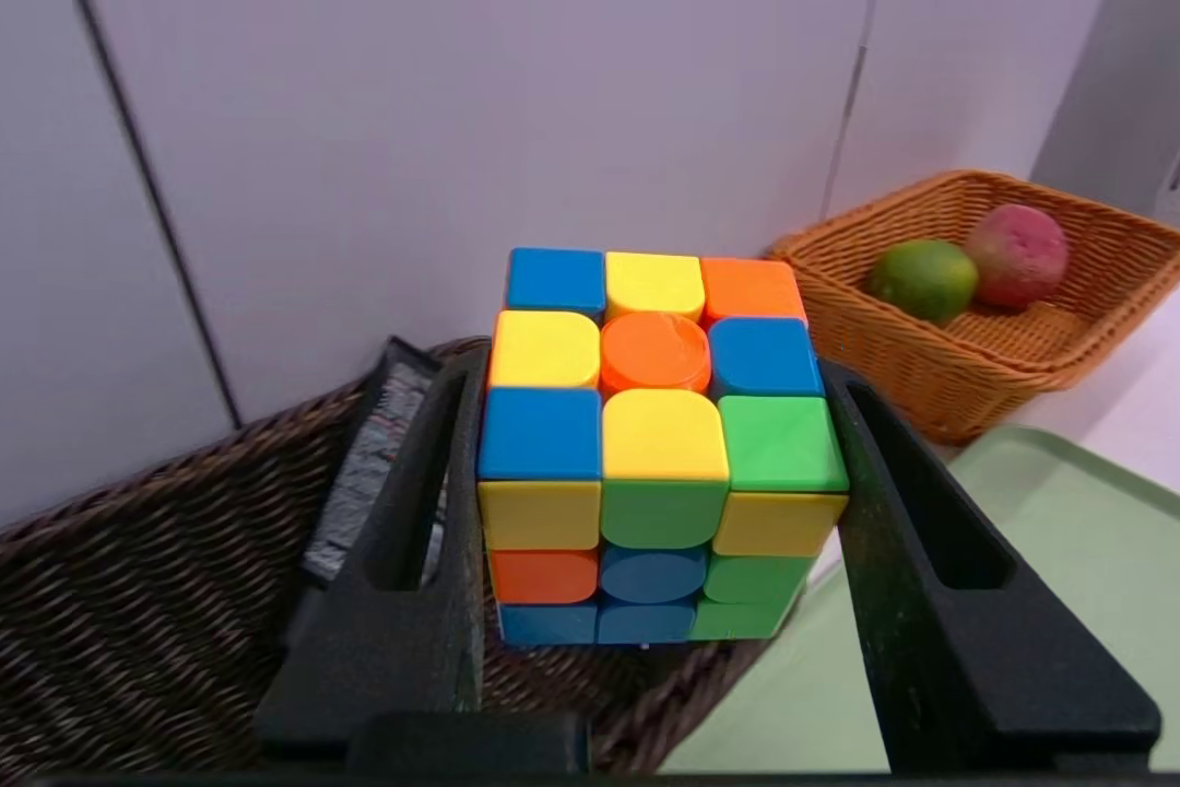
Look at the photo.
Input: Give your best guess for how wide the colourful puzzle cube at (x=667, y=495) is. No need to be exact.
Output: Roughly 59mm.
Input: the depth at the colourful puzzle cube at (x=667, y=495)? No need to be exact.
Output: Roughly 113mm.
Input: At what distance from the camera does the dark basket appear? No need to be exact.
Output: Roughly 256mm.
